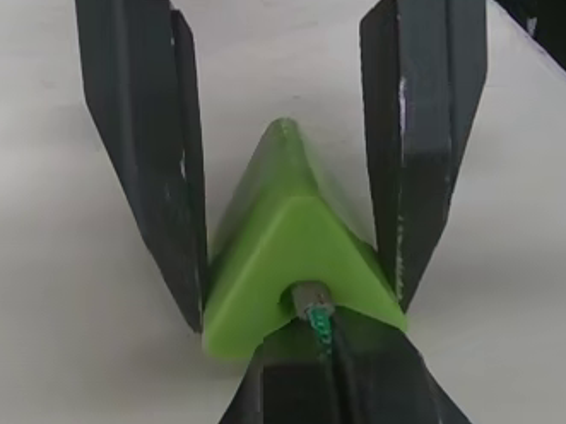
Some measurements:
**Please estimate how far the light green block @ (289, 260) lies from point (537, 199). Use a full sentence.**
The distance separating the light green block @ (289, 260) and point (537, 199) is roughly 2.7 inches.

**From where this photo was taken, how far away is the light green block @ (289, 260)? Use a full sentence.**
The light green block @ (289, 260) has a depth from the camera of 3.9 inches.

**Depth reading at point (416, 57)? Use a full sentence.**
Point (416, 57) has a depth from the camera of 4.0 inches.

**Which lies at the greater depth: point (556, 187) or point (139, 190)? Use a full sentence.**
Comparing how far point (556, 187) and point (139, 190) are from the camera, the farther is point (556, 187).

